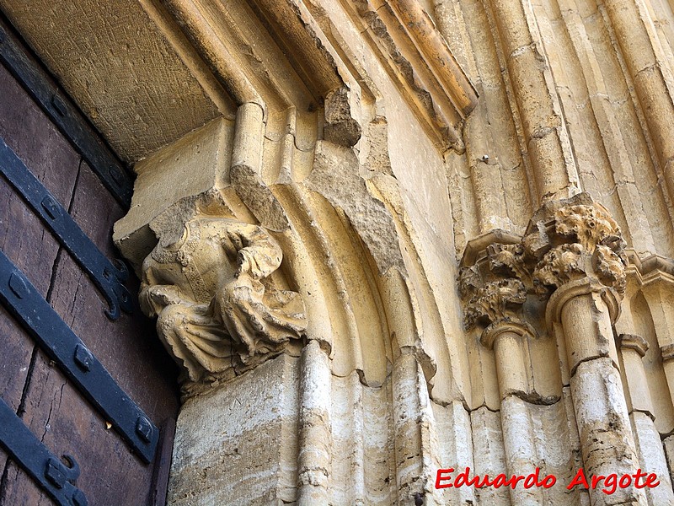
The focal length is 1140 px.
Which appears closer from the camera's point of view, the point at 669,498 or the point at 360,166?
the point at 669,498

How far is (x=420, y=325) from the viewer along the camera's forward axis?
2.76 metres

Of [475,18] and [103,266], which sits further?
[475,18]

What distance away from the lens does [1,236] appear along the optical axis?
254 cm

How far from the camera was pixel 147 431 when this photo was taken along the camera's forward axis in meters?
2.62

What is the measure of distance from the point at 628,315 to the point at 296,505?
1.21 metres

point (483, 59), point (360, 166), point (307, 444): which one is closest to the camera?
point (307, 444)

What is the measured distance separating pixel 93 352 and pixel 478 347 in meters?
0.99

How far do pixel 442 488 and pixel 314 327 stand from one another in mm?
494

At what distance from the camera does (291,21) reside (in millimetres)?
3115

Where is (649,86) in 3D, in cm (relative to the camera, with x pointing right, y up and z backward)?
(109, 58, -399)

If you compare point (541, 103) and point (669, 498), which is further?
point (541, 103)

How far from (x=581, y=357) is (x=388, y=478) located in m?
0.61

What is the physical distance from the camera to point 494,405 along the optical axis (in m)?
2.78

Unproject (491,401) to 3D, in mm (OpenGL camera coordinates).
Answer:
(378, -363, -2787)

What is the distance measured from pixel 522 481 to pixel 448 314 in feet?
1.83

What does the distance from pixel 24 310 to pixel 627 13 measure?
2.83 metres

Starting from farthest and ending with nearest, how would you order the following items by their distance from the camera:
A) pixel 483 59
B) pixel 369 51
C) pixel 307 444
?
pixel 483 59, pixel 369 51, pixel 307 444

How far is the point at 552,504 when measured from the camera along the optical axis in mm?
2506

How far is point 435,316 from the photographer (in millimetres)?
2889

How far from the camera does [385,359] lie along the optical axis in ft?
8.96

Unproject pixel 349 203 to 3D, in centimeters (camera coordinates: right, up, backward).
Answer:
(3, 13, -292)

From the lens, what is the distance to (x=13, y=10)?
3092mm
